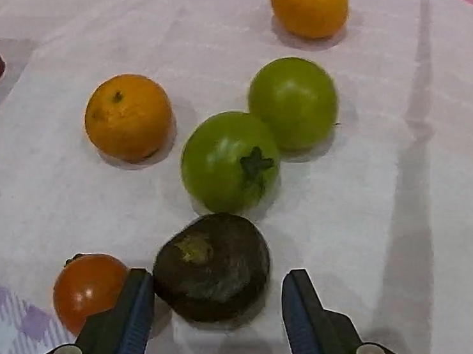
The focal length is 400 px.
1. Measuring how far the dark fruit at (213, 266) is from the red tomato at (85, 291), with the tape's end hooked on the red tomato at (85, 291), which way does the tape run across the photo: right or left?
right
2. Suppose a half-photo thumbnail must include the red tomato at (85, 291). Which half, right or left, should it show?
left
